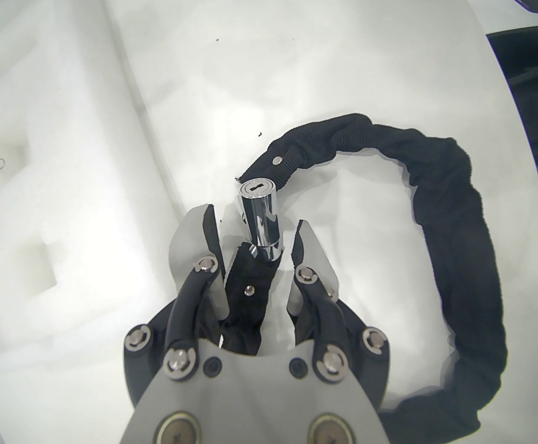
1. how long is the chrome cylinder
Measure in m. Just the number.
0.048
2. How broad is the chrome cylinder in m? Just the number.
0.019
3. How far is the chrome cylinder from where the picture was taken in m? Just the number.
0.100
